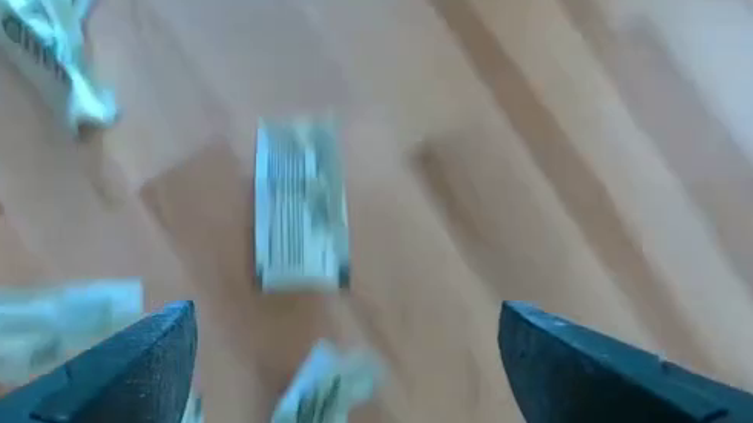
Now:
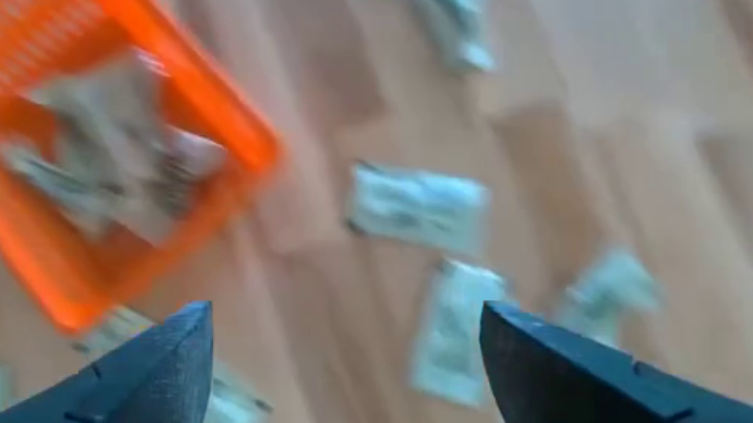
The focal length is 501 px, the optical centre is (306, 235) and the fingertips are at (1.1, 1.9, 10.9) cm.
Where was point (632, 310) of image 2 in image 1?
[363, 400]
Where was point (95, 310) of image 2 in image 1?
out of view
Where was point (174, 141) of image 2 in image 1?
out of view
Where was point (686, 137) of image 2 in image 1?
[392, 154]
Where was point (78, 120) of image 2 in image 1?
out of view
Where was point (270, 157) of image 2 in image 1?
out of view
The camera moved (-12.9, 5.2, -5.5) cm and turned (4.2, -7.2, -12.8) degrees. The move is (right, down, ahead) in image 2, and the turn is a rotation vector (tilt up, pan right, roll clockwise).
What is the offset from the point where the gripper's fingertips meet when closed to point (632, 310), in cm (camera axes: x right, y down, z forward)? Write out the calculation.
In image 1: (363, 400)
Lens distortion: small
Without the rotation = (363, 400) rotated by (-4.2, 7.2, 12.8) degrees = (386, 461)
Shift in x = 386 − 632 = -246 px
Pixels from centre = 386 − 306 = 80 px
Depth = (focal length × move right − pixels from centre × move ahead) ÷ shift = (501 × (-12.9) − 80 × (-5.5)) ÷ (-246) = (-6462.9 − (-440)) ÷ (-246) = -6022.9 ÷ (-246) = 24.5 cm
Right of the camera ≈ 16.1 cm
Down from the camera ≈ 3.7 cm
From the fingertips = (right, down, depth) − fingertips = (16.1, 3.7, 24.5) − (1.1, 1.9, 10.9) = (15.0, 1.8, 13.6) cm
Would closing now pinch that exact spot? no
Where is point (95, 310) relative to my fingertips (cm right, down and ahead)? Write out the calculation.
In image 1: out of view, so can't triangulate
Depth ≈ 19.3 cm
Right of the camera = (x − centre x) × depth ÷ focal length = (95 − 306) × 19.3 ÷ 501 = -8.1 cm
Down from the camera = (y − centre y) × depth ÷ focal length = (310 − 235) × 19.3 ÷ 501 = 2.9 cm
From the fingertips = (right, down, depth) − fingertips = (-8.1, 2.9, 19.3) − (1.1, 1.9, 10.9) = (-9.2, 1.0, 8.4) cm
Would closing now pinch that exact spot? no
